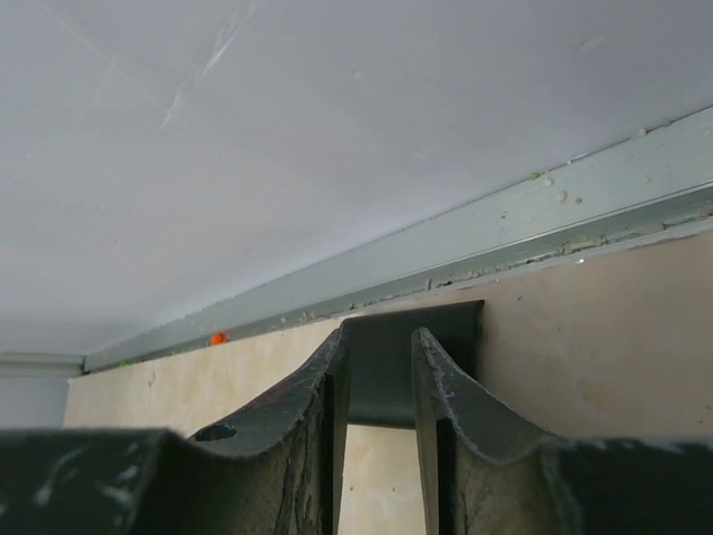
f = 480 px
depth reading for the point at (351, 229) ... 8.4 inches
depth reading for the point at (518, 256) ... 6.2 inches
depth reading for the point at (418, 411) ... 5.6 inches
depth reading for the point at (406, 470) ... 6.3 inches
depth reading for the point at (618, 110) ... 4.8 inches
